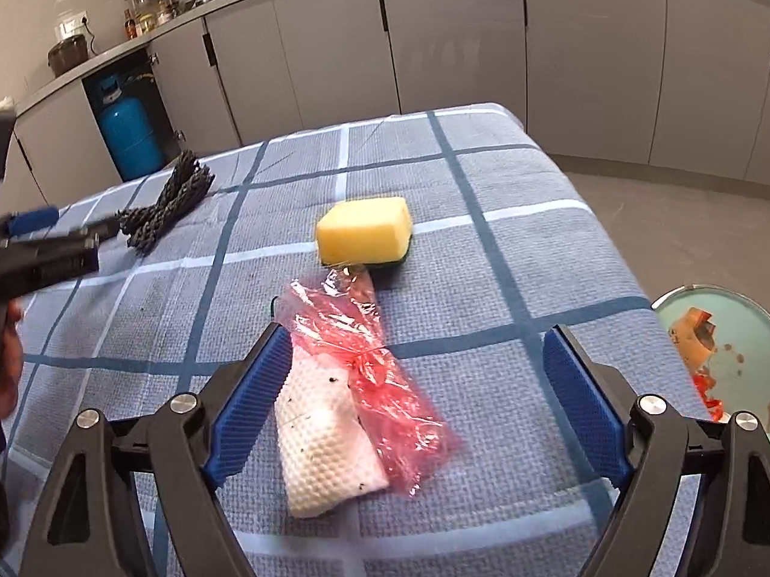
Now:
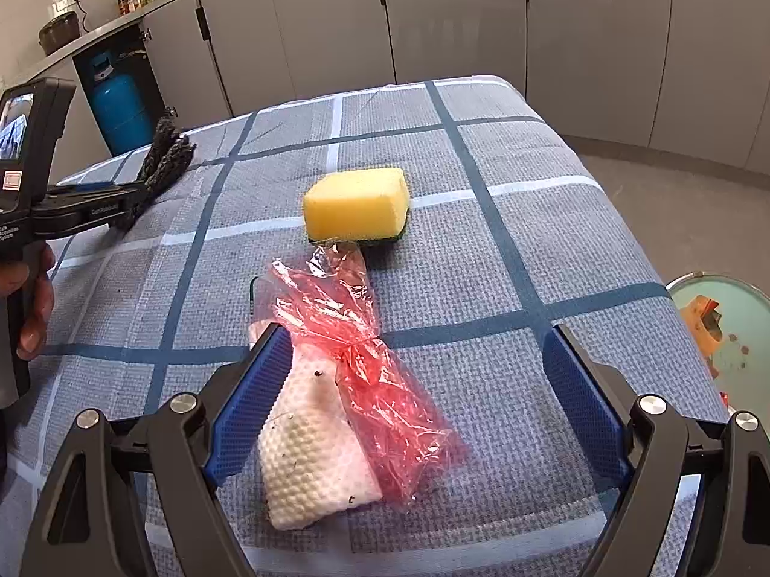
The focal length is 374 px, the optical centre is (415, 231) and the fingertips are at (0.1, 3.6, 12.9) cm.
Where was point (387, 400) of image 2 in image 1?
[392, 399]
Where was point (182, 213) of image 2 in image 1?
[201, 238]
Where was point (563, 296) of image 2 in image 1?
[550, 310]
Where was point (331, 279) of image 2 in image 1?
[343, 297]
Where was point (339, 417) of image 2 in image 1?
[351, 417]
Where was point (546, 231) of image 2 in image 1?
[536, 252]
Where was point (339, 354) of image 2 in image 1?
[351, 362]
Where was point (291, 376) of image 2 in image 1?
[309, 382]
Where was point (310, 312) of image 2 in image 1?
[325, 326]
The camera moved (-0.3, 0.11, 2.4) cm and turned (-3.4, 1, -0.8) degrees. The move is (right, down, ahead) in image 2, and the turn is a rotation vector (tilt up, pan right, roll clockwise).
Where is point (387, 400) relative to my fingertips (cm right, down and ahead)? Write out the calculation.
Same point in image 1: (392, 399)
Lens distortion: small
With the camera's turn undone = (392, 399) rotated by (3.4, -1, 0.8) degrees = (384, 373)
Parallax in y = 373 - 400 = -27 px
Pixels from centre = 373 - 231 = 142 px
Depth = (focal length · move down - pixels from centre · move ahead) / parallax = (374 · 0.11 - 142 · 2.4) / (-27) = (41.14 - 340.8) / (-27) = -299.66 / (-27) = 11.1 cm
Right of the camera ≈ -0.9 cm
Down from the camera ≈ 5.4 cm
Offset = (right, down, depth) - fingertips = (-0.9, 5.4, 11.1) - (0.1, 3.6, 12.9) = (-1.0, 1.8, -1.8) cm
Is that point where the fingertips would close? maybe
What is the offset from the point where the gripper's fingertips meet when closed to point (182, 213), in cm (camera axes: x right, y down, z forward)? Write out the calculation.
Same point in image 1: (201, 238)
Lens distortion: too large to triangulate
Estimated depth ≈ 26.8 cm
Right of the camera ≈ -19.4 cm
Down from the camera ≈ -1.4 cm
Offset = (right, down, depth) - fingertips = (-19.4, -1.4, 26.8) - (0.1, 3.6, 12.9) = (-19.5, -5.0, 13.9) cm
Is that point where the fingertips would close? no
